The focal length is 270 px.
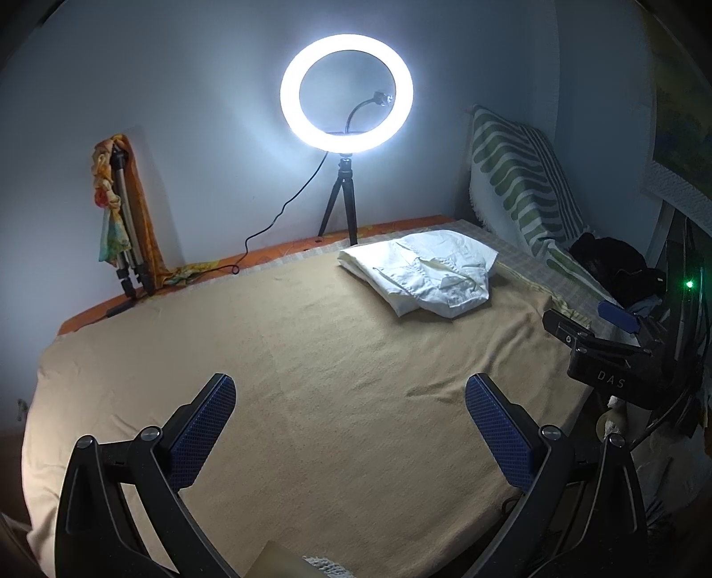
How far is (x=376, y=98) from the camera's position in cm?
46.3

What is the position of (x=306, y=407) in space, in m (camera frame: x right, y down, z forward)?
(-0.048, 0.121, 0.273)

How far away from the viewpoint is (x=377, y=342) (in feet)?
1.159

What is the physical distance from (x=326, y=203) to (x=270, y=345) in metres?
0.399

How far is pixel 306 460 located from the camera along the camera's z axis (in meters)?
0.227

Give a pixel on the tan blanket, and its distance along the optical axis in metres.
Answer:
(289,378), 0.303 metres

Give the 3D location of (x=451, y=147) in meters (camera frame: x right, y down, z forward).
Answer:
(0.309, -0.452, 0.714)

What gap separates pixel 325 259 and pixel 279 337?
22.5cm

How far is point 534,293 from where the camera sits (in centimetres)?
45.3

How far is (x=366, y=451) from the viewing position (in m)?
0.236

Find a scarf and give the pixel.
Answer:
(116, 216)

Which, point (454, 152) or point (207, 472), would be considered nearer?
point (207, 472)

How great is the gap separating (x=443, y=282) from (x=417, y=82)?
21.57 inches

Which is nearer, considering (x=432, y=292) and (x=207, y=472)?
(x=207, y=472)

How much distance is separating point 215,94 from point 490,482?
2.330 ft

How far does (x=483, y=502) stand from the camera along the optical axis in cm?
17.7

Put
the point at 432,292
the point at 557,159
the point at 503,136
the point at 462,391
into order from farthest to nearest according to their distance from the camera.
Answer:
the point at 557,159 → the point at 503,136 → the point at 432,292 → the point at 462,391

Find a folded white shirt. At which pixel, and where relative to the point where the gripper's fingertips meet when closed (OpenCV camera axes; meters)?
(427, 274), offset (0.129, -0.069, 0.319)

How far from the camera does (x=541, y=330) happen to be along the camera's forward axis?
14.47 inches

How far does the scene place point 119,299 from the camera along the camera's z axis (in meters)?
0.441
